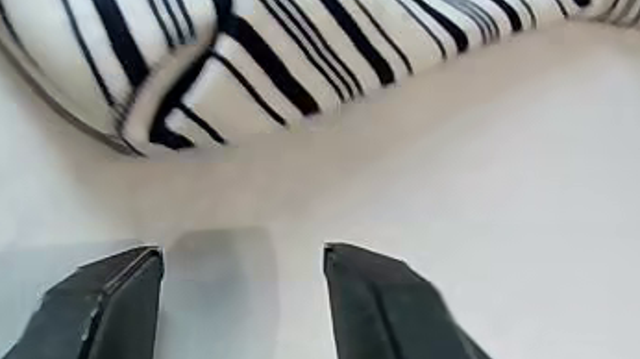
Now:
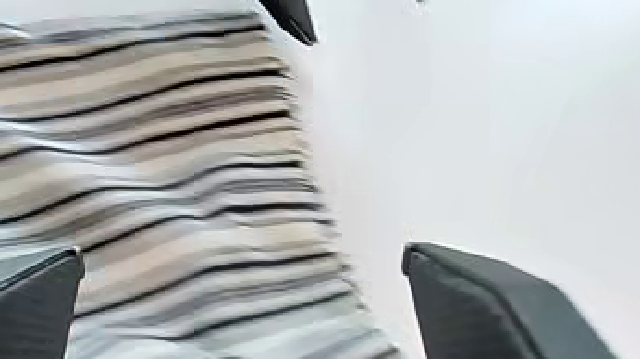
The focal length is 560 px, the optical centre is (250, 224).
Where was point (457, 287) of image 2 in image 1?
on the gripper
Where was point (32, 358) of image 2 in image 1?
on the gripper
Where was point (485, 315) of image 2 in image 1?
on the gripper
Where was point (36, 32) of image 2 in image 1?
out of view
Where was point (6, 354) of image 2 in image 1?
on the gripper
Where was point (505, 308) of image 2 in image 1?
on the gripper
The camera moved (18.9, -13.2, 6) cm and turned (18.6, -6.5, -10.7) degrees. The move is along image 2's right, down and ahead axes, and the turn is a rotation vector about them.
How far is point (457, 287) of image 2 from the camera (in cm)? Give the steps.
In image 1: it moves with the camera, so can't triangulate
Depth by eye ~ 8.1 cm
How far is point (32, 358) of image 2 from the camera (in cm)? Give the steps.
In image 1: it moves with the camera, so can't triangulate
Depth by eye ~ 8.2 cm
